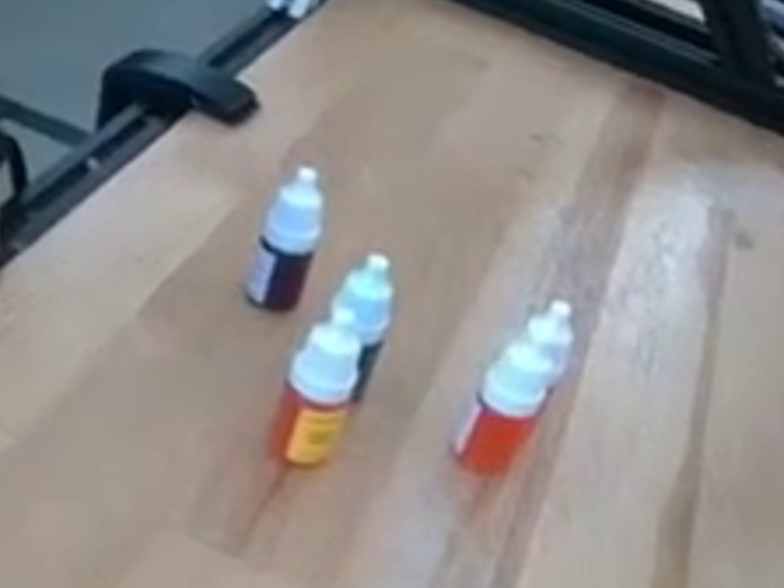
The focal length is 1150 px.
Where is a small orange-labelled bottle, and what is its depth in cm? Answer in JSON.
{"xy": [519, 383], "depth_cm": 32.8}
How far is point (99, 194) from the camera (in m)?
0.406
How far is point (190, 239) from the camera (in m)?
0.399
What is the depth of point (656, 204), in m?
0.518
